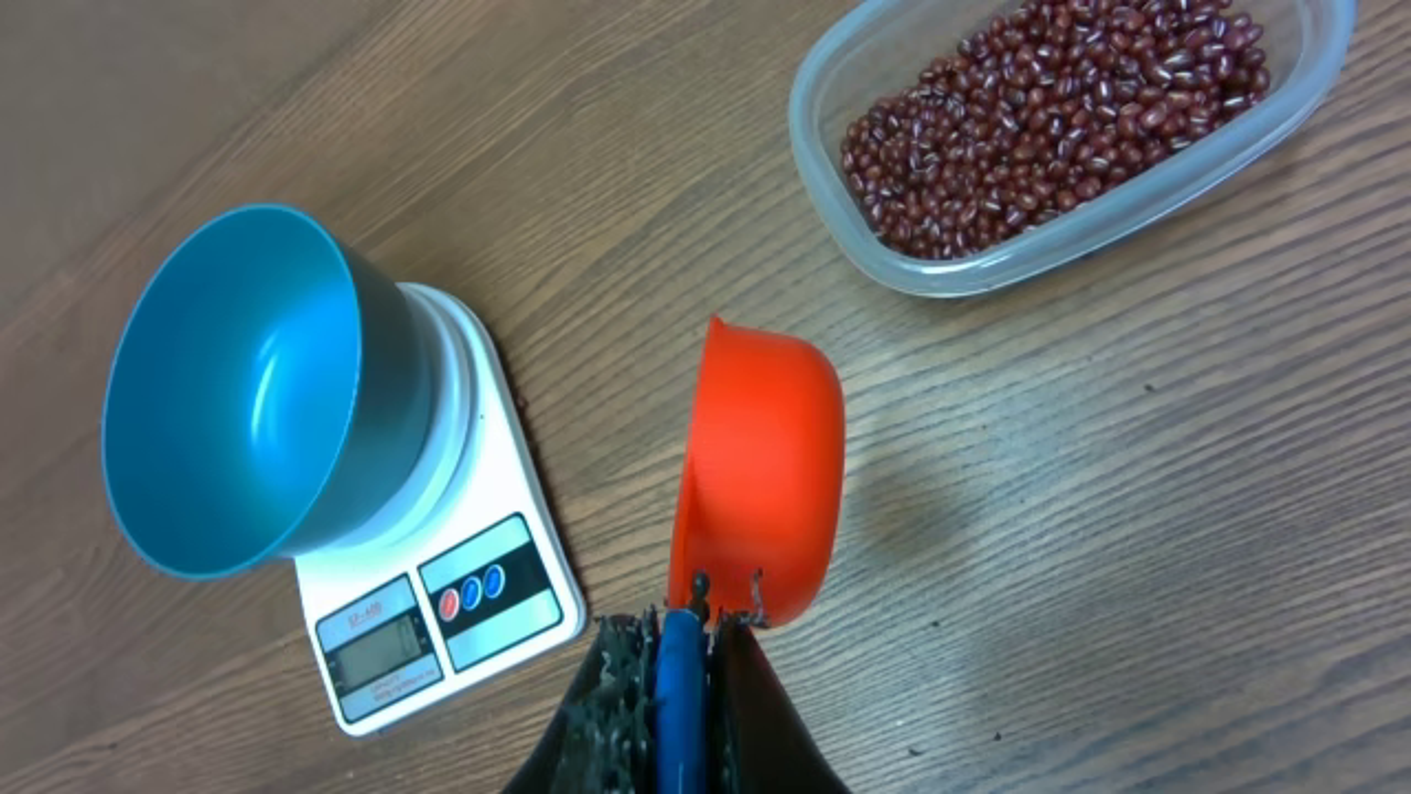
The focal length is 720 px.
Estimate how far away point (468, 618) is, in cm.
34.2
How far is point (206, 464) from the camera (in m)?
0.37
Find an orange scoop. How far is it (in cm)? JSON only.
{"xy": [761, 477], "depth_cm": 12.1}
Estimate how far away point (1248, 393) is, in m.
0.25
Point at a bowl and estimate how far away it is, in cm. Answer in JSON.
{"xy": [267, 406], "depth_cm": 38.7}
